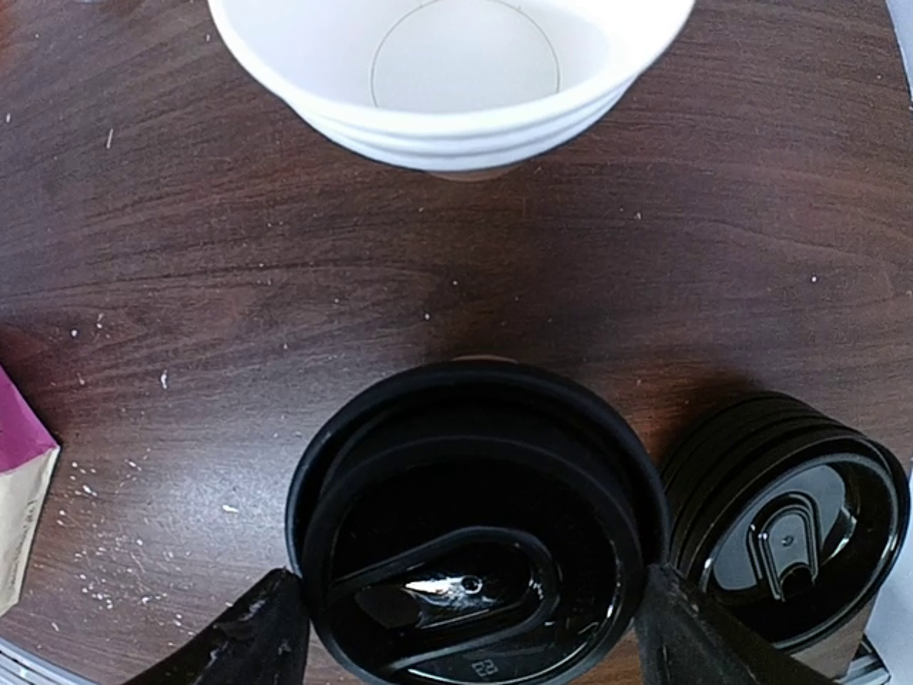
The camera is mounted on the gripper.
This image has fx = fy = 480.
estimated depth of the black lid @ (478, 535) (inches) = 3
